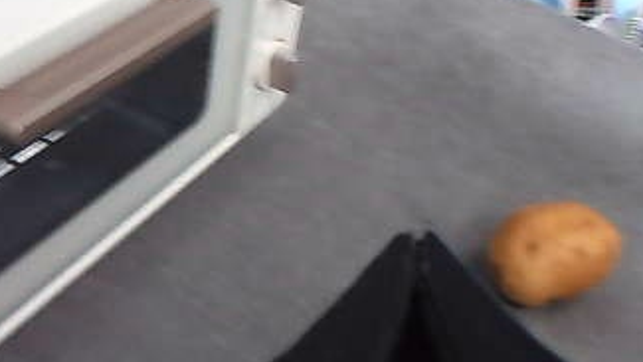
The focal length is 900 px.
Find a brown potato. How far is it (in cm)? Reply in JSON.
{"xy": [551, 250], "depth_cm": 57.3}
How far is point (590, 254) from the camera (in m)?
0.58
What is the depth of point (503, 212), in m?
0.67
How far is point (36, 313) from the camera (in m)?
0.51
